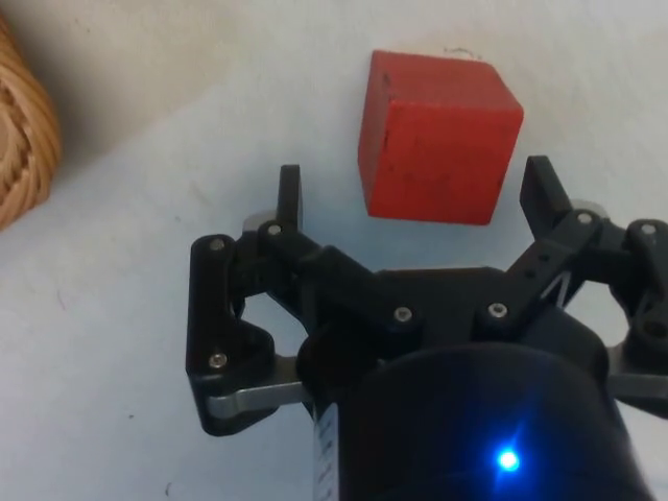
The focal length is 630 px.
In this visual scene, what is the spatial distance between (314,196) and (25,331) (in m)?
0.172

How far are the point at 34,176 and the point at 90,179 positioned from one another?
79mm

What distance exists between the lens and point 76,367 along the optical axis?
14.01 inches

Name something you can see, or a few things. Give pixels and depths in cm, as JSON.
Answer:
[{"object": "cube", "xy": [437, 137], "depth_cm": 22.5}]

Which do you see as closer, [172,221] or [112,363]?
[172,221]

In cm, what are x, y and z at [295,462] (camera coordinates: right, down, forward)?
(-2.7, 13.4, 42.3)

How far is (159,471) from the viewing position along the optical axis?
420 millimetres

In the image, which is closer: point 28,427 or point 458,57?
point 458,57

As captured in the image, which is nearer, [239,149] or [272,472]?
[239,149]

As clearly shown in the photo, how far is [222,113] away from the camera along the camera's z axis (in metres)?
0.268

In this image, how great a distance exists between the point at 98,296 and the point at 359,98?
16.8 centimetres

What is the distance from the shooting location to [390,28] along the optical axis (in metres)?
0.251

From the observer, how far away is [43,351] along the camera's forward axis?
34.6cm

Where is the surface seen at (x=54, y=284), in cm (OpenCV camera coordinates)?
(-14.0, 1.1, 31.9)

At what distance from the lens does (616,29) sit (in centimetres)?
25.9

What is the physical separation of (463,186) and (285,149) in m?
0.085

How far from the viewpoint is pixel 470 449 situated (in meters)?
0.102

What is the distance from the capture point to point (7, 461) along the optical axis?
40.3 cm
